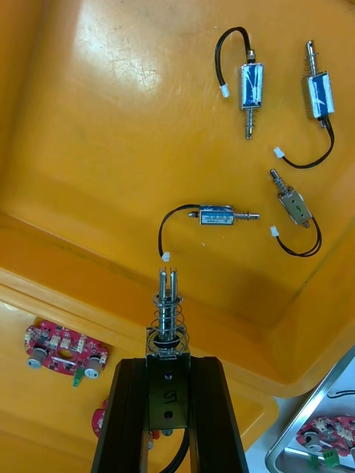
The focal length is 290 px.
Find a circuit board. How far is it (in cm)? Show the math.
Position in the image: (63, 350)
Edges: (25, 335), (104, 366)
Size in the image = √((104 - 25)² + (366 - 335)²) = 85 px
True size ≈ 9.0 cm
Depth = focal length × true size / size in the image = 290 × 9.0 / 85 = 30.7 cm
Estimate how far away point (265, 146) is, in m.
0.238
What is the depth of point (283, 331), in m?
0.288
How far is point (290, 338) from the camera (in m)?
0.274
